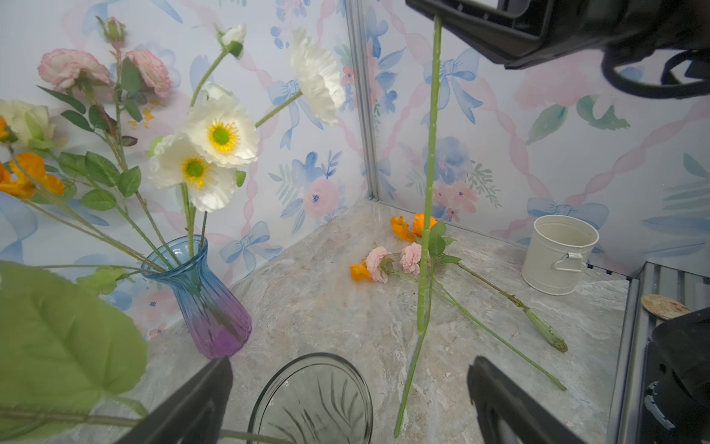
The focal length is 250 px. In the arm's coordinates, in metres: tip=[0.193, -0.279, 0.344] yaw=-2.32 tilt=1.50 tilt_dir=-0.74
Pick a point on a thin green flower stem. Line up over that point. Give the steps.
Thin green flower stem: at (437, 19)
Spot straight below the gripper: below the image
Gap right in the image ≈ 0.076 m
Gap up in the image ≈ 0.137 m
Image right, in the arm's axes = (cos(yaw), sin(yaw)) = (cos(-2.32), sin(-2.32)) = (-0.681, -0.732)
Image up, in the arm's axes = (-sin(yaw), cos(yaw)) = (0.732, -0.681)
Move = gap right · image right + gap up · image up = 0.076 · (-0.681, -0.732) + 0.137 · (0.732, -0.681) = (0.049, -0.149) m
Target = tip + move = (0.193, -0.279) + (0.049, -0.149) = (0.242, -0.428) m
Distance to move = √(0.049² + (-0.149)²) = 0.157 m
Lined up already (within 0.02 m)? 0.157 ≥ 0.02, so no
